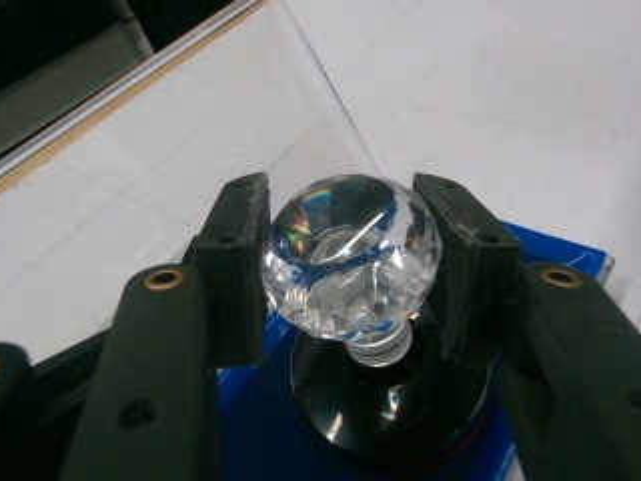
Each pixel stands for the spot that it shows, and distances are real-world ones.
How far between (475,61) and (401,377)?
219 millimetres

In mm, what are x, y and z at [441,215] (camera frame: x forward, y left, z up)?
(86, -24, 5)

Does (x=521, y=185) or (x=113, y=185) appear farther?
(x=113, y=185)

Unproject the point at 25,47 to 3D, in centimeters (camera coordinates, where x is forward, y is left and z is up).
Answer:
(134.7, 92.4, 60.5)

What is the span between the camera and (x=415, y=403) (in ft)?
0.318

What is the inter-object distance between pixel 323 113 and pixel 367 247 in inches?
7.74

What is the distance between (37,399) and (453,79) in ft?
0.810

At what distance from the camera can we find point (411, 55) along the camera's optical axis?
0.277 metres

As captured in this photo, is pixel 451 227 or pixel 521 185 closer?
pixel 451 227

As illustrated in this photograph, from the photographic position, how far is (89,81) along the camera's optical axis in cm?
150.6

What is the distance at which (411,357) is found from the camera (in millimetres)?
98

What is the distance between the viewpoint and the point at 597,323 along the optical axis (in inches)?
2.49

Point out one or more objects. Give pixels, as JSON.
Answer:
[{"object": "clear faceted stopper", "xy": [351, 263]}]

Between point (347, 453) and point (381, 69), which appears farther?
point (381, 69)

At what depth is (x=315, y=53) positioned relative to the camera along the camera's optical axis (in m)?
0.311

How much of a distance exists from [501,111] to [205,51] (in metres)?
0.255

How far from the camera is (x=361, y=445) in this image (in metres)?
0.096

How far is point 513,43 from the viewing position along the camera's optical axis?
0.258 meters
